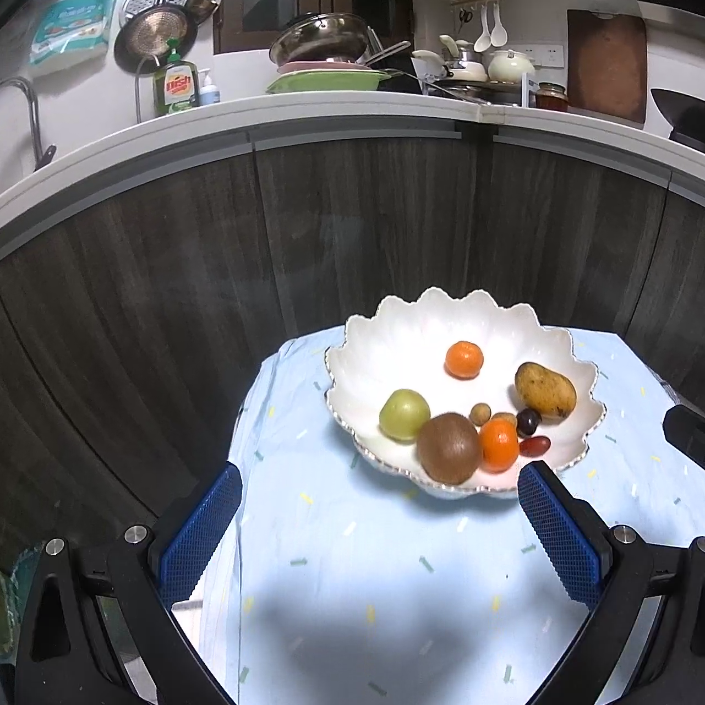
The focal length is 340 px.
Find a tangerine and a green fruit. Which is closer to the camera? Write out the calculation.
Tangerine: pixel (464, 359), depth ≈ 37.3 cm
Green fruit: pixel (403, 416), depth ≈ 30.1 cm
Depths: 30.1 < 37.3
Closer: green fruit
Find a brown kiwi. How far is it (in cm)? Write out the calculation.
Pixel: (449, 446)
Edge pixels: (419, 458), (479, 441)
Size in pixels = √((479 - 419)² + (458 - 441)²) = 62 px
Actual size ≈ 5.2 cm
Distance = focal length · actual size / size in pixels = 340 · 5.2 / 62 = 28.5 cm
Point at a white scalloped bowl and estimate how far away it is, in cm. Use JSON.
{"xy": [397, 349], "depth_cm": 40.3}
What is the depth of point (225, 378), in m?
0.51
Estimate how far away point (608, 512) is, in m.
0.25
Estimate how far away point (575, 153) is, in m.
0.40
